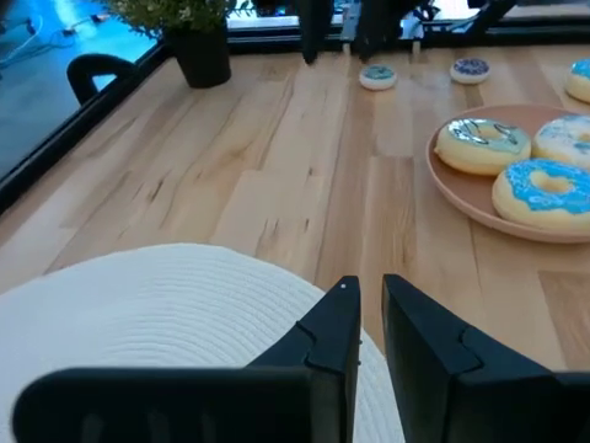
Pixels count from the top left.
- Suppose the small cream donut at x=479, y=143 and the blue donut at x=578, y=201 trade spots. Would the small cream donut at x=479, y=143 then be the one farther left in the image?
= no
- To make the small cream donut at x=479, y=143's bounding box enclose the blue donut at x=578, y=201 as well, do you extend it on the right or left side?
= right
